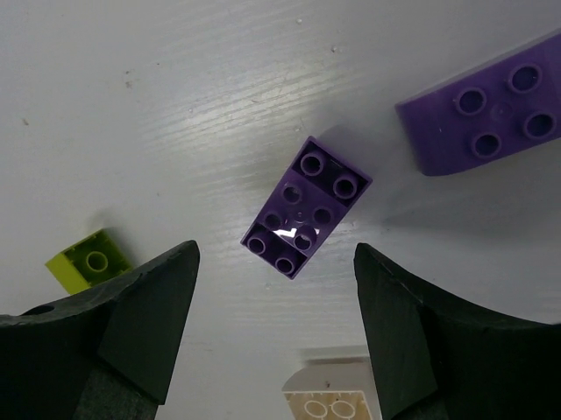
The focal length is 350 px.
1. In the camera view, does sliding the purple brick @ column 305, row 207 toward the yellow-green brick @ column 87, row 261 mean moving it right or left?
Left.
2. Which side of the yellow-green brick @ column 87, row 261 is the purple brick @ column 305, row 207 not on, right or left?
Left.
